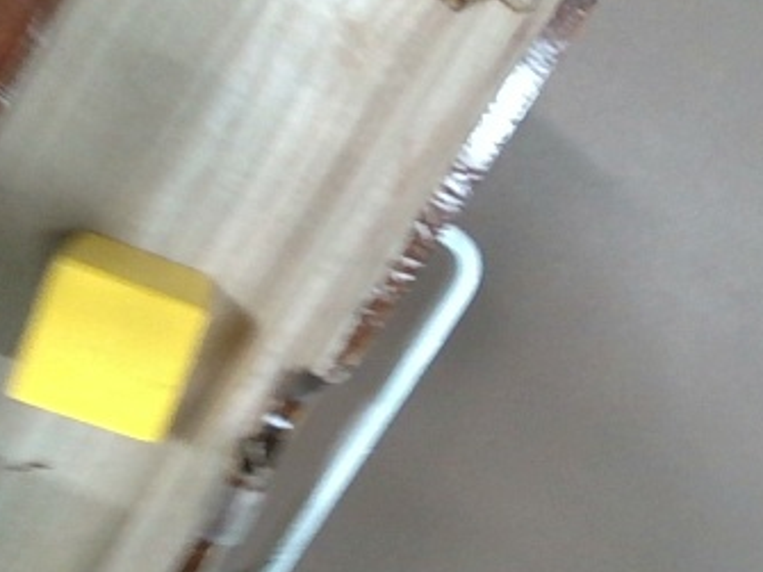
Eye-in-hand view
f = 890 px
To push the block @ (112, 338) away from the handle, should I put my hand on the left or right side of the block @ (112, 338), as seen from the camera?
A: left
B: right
B
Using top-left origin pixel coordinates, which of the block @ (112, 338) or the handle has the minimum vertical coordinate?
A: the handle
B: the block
B
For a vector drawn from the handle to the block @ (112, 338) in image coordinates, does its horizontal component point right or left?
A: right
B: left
B
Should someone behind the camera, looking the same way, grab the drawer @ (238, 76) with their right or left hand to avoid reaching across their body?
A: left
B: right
A
